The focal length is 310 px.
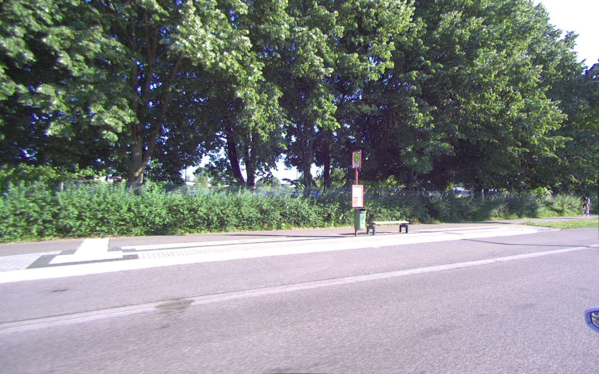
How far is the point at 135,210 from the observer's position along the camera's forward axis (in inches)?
409

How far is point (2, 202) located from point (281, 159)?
2209 centimetres

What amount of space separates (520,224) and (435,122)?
6850mm

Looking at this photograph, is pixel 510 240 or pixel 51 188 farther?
pixel 510 240

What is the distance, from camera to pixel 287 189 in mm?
13876

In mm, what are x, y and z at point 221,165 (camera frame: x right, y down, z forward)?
(-7257, -2119, 27832)

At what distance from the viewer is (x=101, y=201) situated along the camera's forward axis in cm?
993

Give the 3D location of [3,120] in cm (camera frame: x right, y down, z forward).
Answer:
(-1003, -222, 1032)

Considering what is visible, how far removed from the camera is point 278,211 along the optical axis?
42.9 feet

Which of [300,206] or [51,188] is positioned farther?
[300,206]

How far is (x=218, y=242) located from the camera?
28.3 feet

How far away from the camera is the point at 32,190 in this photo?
30.7ft

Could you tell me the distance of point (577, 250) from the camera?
9.66 m

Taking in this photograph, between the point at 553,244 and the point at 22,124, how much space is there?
1958cm

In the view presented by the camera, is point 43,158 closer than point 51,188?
No

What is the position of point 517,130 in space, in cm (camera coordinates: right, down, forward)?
(1099, -287, 1567)

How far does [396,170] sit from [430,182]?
721 centimetres

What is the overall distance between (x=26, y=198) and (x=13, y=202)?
13.8 inches

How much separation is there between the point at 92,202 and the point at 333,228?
853 cm

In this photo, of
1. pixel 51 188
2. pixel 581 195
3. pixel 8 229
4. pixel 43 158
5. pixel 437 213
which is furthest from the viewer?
pixel 581 195

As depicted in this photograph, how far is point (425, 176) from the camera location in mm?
26094

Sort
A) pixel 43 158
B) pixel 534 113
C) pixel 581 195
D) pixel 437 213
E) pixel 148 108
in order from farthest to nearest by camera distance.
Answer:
pixel 581 195
pixel 437 213
pixel 534 113
pixel 148 108
pixel 43 158

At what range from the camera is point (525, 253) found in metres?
9.10
